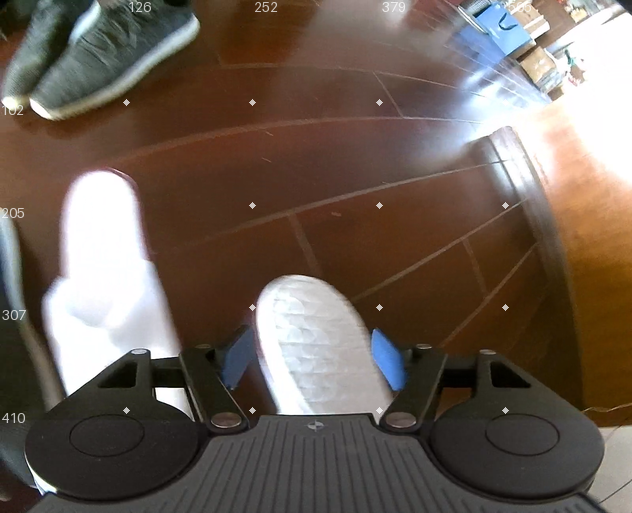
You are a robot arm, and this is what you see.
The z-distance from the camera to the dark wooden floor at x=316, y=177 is 30.9 cm.
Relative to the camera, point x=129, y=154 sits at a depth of 22.6 cm.
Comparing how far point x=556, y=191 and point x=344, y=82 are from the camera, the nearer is point x=344, y=82.
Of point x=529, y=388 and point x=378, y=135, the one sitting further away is point x=378, y=135.
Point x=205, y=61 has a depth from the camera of 28.9 cm.
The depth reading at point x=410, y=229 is 35.4 cm.
